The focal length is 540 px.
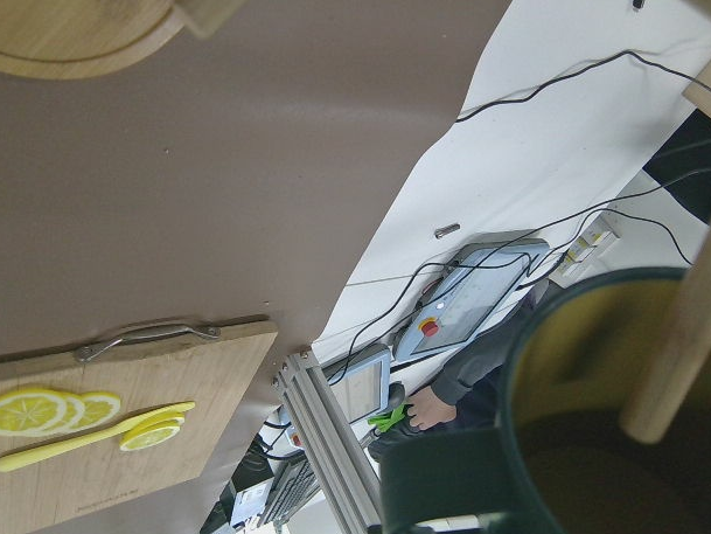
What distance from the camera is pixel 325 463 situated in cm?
56.7

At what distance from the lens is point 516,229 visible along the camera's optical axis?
0.92 meters

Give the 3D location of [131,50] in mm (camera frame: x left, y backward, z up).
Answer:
(110, -267, 106)

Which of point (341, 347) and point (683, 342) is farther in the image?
point (341, 347)

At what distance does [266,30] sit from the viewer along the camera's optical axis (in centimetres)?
30.0

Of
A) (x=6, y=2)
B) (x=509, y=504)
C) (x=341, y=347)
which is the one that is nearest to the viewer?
(x=509, y=504)

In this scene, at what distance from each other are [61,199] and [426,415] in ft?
3.81

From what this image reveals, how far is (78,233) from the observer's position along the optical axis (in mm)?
345

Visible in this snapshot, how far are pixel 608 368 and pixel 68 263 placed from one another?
0.33m

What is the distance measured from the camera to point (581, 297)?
145 mm

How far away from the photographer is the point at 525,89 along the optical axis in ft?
2.08

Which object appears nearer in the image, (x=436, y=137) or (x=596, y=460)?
(x=596, y=460)

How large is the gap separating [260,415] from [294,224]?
1.195 ft

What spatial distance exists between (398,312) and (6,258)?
677mm

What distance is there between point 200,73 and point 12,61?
0.294ft

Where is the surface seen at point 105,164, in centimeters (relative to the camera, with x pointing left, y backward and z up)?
(14.5, -31.6, 5.9)

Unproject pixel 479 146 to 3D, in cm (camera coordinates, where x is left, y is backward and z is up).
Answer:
(-15.4, -67.5, 15.0)

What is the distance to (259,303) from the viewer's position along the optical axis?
0.51 meters

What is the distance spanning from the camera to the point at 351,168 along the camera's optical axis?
425 millimetres

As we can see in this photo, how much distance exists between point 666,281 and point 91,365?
1.357 feet

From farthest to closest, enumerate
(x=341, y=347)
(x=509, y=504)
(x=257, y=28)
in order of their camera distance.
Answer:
(x=341, y=347)
(x=257, y=28)
(x=509, y=504)

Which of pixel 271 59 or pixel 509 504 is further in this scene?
pixel 271 59

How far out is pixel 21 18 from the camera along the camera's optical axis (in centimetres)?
23.4
